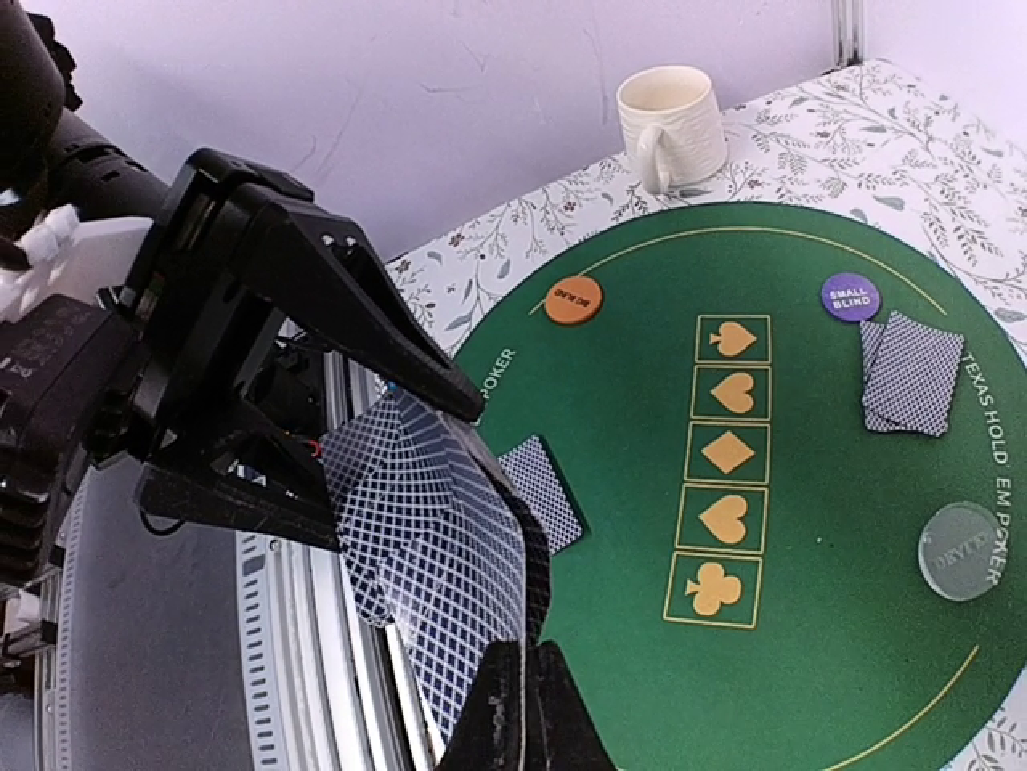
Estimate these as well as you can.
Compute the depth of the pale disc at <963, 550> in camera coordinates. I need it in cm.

23.8

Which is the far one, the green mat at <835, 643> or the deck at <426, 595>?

green mat

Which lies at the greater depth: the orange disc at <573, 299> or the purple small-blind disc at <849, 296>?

orange disc

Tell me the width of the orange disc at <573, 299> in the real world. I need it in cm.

4.9

